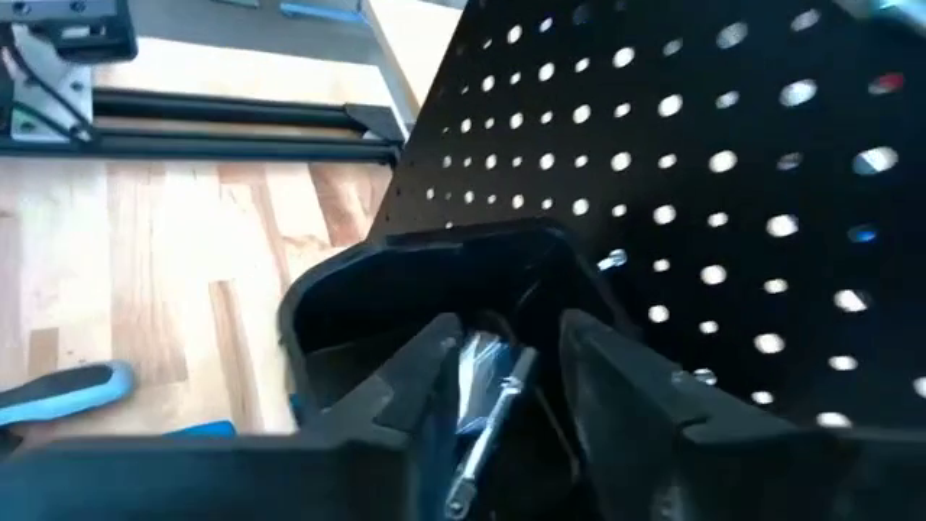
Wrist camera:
Prompt: What's the straight-line gap from fingertip to the grey-blue handle at x=68, y=391?
Response: 0.312 m

